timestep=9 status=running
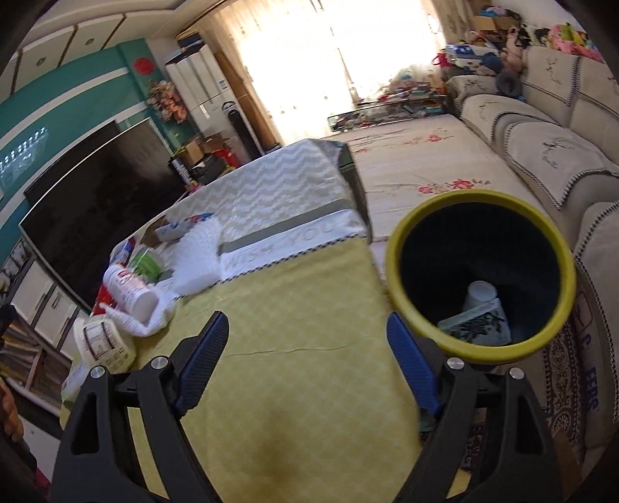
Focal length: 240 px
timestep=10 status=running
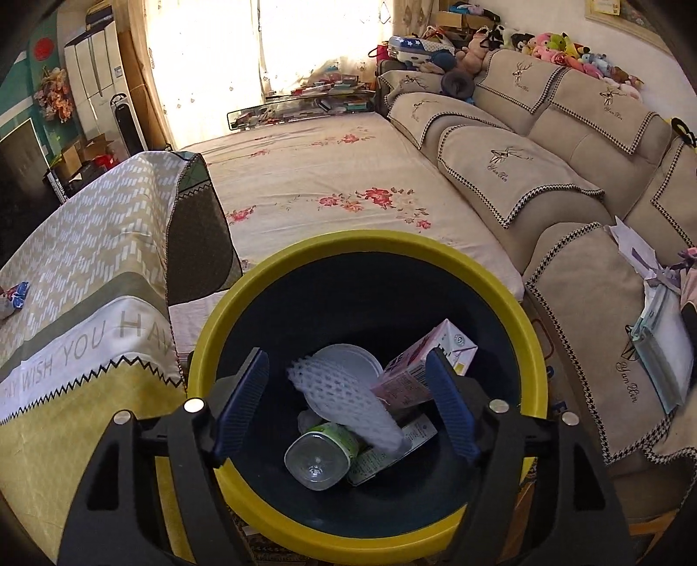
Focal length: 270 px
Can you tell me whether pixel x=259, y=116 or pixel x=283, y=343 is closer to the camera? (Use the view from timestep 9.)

pixel x=283, y=343

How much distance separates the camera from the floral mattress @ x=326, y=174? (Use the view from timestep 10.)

1.224 m

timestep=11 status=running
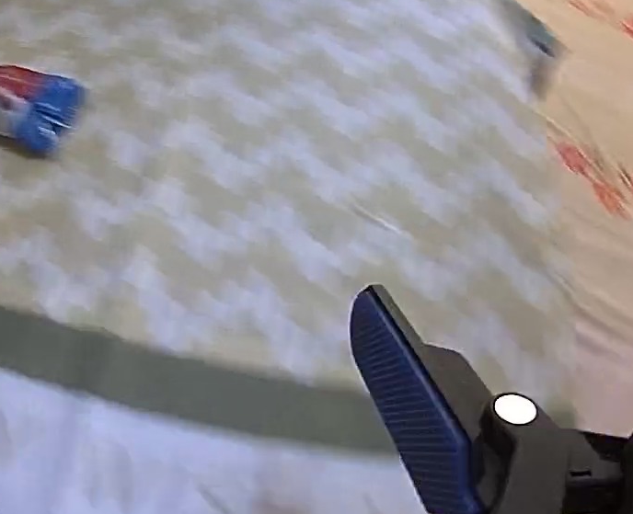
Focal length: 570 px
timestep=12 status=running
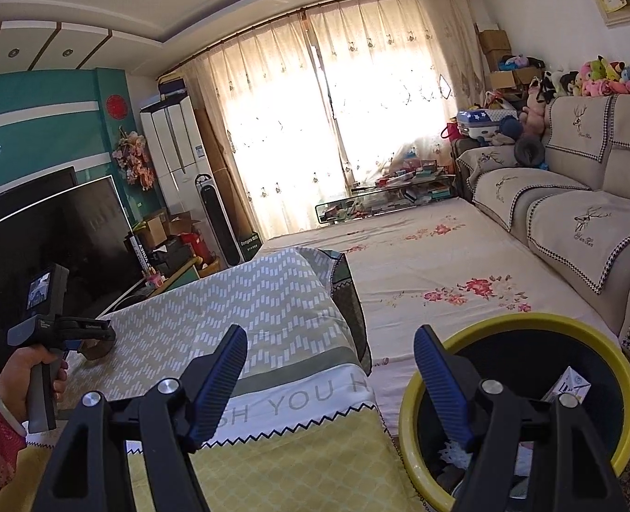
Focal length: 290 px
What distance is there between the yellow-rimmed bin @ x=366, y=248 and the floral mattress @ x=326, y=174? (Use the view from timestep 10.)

1.134 m

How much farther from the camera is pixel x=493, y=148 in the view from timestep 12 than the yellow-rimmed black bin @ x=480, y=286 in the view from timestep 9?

1.396 m

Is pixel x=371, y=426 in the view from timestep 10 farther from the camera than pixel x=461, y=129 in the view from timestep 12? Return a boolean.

false

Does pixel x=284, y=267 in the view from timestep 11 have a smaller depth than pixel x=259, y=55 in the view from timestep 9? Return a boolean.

true

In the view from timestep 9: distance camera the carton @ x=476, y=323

0.242 m

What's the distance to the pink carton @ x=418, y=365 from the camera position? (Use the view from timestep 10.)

0.193 m

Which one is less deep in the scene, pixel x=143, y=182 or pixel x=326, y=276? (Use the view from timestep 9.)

pixel x=326, y=276

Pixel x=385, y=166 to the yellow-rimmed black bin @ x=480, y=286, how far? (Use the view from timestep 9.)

1.274 m

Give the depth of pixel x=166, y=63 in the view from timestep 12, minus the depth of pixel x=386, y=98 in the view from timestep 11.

2.013 m

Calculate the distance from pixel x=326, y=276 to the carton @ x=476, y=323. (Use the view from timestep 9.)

0.218 m

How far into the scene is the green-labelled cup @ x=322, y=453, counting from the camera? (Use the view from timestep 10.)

0.188 m

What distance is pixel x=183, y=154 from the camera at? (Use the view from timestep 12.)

2.340 m

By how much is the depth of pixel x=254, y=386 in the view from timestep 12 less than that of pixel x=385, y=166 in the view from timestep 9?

1.135 m

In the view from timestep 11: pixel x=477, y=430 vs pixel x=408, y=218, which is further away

pixel x=408, y=218

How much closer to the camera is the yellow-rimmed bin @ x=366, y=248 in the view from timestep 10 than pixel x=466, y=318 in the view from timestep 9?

0.034 m

